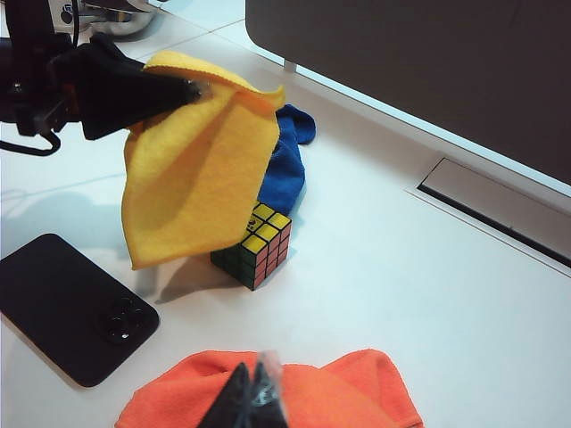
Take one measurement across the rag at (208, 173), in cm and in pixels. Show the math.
Physical size ≈ 10.7 cm
Edges: (124, 152), (260, 186)
Size in the image = √((260 - 124)² + (186 - 152)²) = 140 px
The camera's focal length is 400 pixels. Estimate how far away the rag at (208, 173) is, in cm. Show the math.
Depth = focal length × physical size / size in the image = 400 × 10.7 / 140 = 30.6 cm
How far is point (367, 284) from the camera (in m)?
0.420
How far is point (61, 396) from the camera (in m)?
0.315
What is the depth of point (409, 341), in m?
0.380
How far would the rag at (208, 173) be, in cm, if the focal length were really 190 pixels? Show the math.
Depth = focal length × physical size / size in the image = 190 × 10.7 / 140 = 14.5 cm
